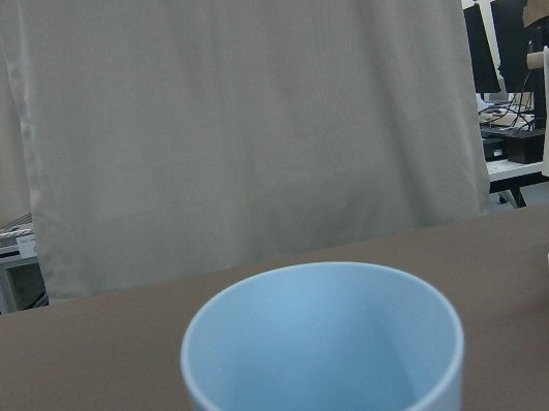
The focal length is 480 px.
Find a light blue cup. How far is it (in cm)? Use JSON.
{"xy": [314, 336], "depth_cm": 17.4}
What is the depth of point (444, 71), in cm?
109.6
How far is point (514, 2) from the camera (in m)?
1.53
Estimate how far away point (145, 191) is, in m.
1.07
